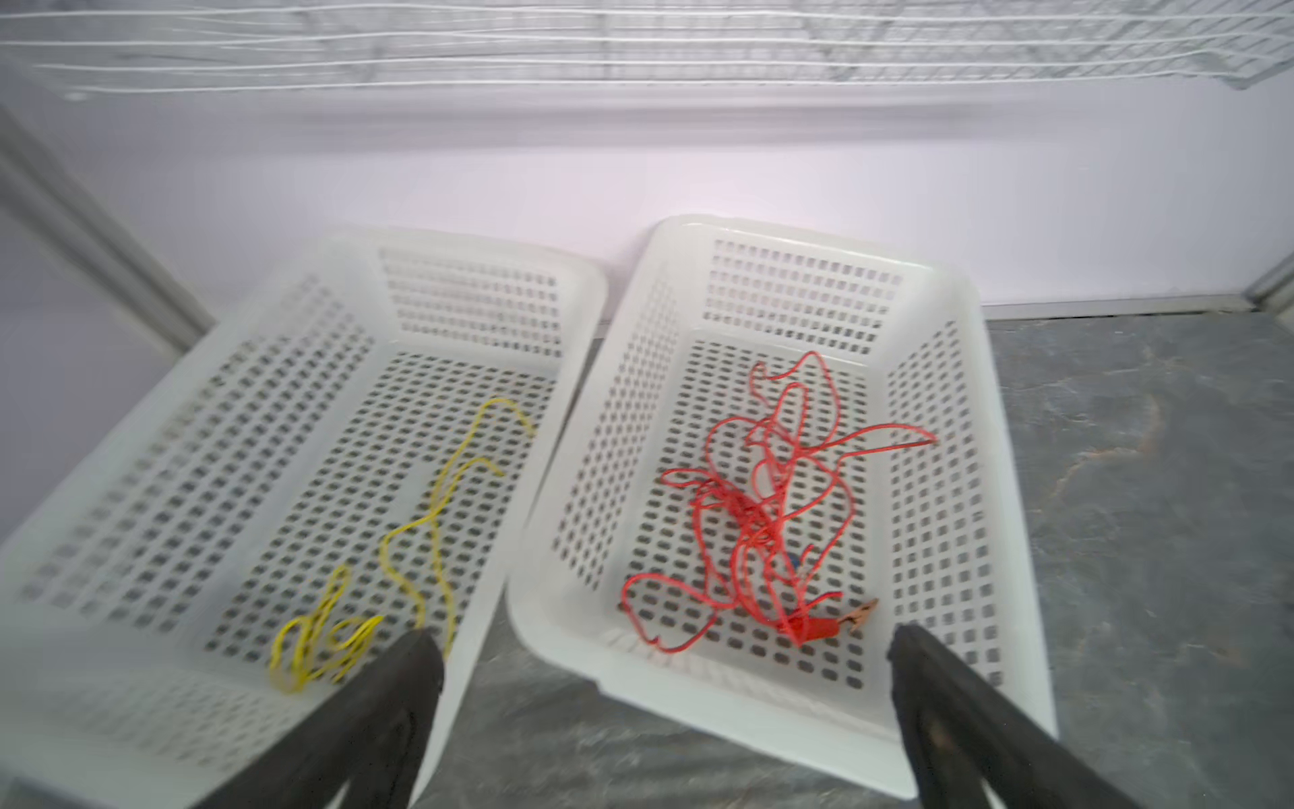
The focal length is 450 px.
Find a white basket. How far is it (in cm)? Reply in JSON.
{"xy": [738, 293], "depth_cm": 43.7}
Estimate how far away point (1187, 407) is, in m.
0.43
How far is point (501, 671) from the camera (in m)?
0.31
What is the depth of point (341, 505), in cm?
36.4
